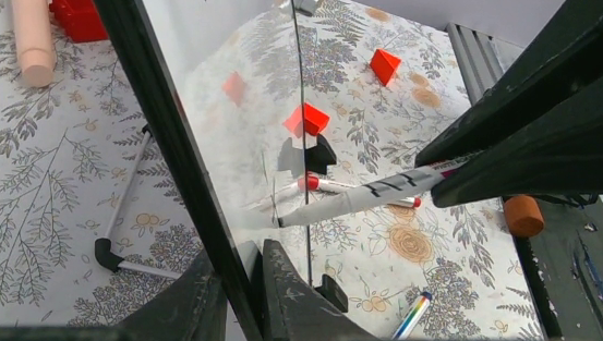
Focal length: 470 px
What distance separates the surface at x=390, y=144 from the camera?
about 51.2cm
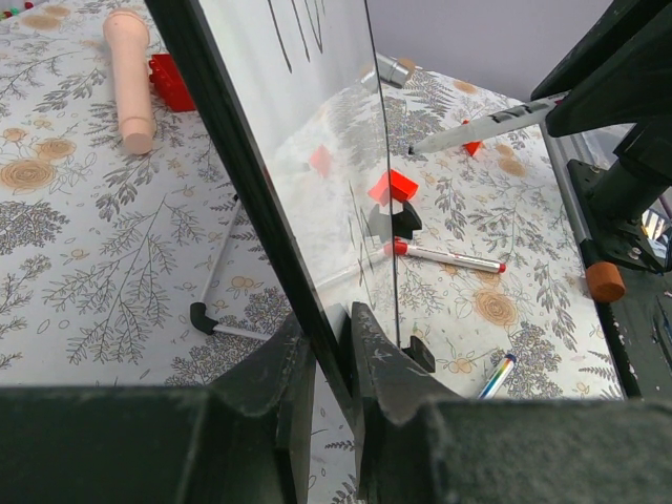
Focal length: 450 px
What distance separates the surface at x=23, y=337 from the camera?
about 27.7cm
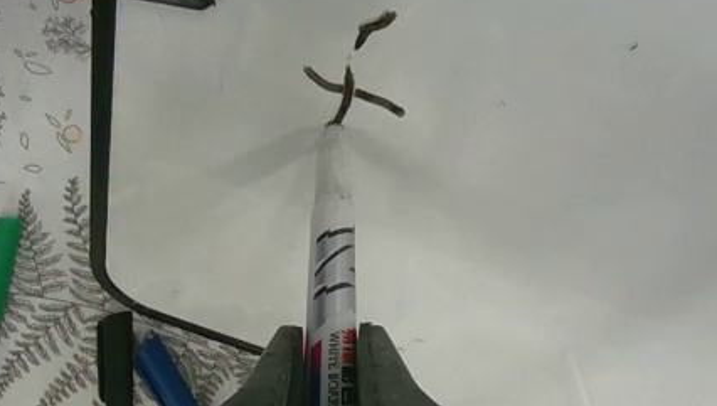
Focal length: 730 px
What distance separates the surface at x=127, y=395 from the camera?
about 28.2cm
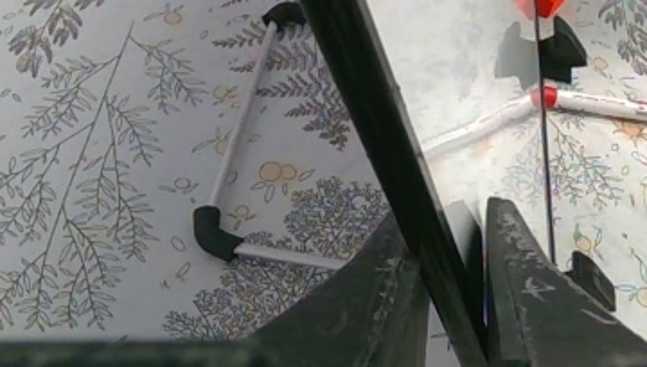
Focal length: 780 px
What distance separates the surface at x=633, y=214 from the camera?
about 36.2cm
